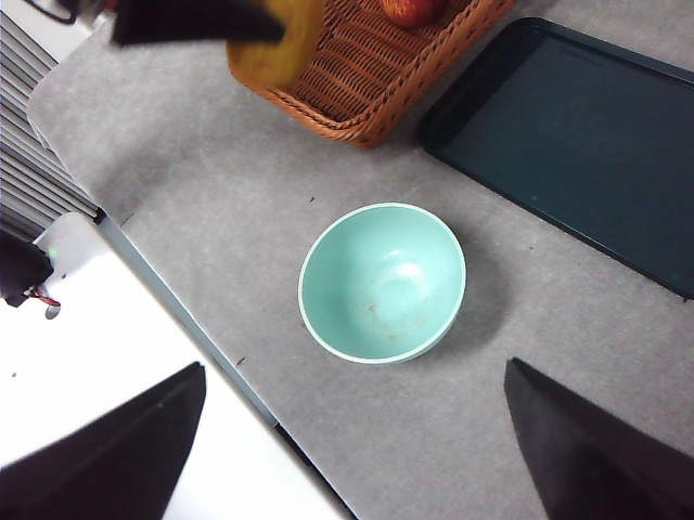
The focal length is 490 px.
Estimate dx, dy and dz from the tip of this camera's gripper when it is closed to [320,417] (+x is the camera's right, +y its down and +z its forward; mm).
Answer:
(-27, 90, 245)

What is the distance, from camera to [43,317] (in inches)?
19.48

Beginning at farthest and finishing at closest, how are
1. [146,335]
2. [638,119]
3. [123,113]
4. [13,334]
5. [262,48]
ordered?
[123,113] → [13,334] → [146,335] → [638,119] → [262,48]

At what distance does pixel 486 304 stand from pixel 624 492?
0.964 feet

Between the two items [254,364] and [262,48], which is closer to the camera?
[262,48]

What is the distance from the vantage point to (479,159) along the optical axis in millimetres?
413

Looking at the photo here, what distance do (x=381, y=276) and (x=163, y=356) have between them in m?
0.207

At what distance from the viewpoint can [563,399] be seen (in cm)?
9.7

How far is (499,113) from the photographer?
0.426 meters

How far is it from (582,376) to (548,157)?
17.4cm

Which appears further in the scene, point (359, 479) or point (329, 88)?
point (329, 88)

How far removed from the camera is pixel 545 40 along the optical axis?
1.448ft

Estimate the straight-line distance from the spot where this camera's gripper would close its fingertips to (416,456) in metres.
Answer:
0.242

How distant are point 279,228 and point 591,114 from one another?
0.926 ft

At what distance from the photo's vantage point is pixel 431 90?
1.526ft

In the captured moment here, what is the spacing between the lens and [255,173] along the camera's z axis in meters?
0.492

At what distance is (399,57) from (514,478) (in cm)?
38.4

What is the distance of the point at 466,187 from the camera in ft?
1.348

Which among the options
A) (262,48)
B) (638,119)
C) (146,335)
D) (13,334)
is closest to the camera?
(262,48)

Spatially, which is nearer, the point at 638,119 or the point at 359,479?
the point at 359,479

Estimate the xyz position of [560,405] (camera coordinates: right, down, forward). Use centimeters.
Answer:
(3.9, 2.8, 9.5)

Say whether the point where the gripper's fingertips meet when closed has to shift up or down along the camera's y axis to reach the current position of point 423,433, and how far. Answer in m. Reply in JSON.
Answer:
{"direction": "down", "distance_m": 0.093}

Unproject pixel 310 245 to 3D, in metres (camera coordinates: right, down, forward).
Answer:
(-0.040, -0.012, 0.436)

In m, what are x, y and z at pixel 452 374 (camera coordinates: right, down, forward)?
(0.070, 0.084, 0.352)

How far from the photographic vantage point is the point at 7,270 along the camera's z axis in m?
0.479

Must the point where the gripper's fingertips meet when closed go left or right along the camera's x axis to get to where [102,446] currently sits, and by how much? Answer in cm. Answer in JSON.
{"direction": "left", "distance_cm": 4.3}

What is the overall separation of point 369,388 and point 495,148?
22.3 centimetres
